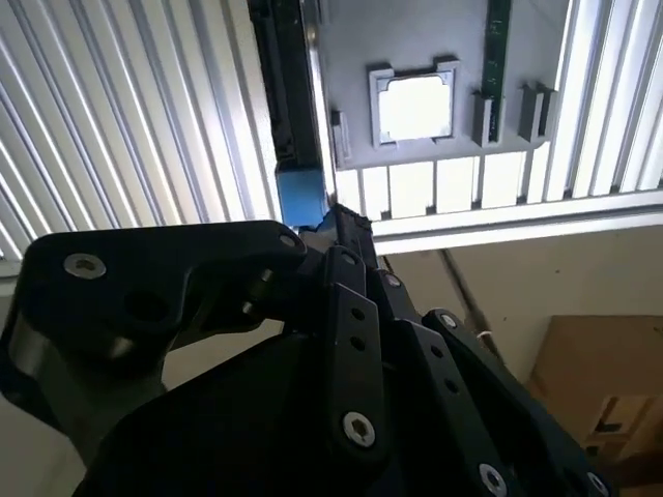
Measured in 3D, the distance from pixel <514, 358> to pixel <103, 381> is 173cm.
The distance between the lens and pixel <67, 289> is 6cm.
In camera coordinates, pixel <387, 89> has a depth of 29cm.
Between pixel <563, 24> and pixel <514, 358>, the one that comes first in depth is pixel <563, 24>.
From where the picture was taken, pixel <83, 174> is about 34cm away.
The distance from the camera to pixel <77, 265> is 7cm.
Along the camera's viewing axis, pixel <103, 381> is 6cm out.
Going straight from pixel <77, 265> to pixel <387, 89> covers 26cm.
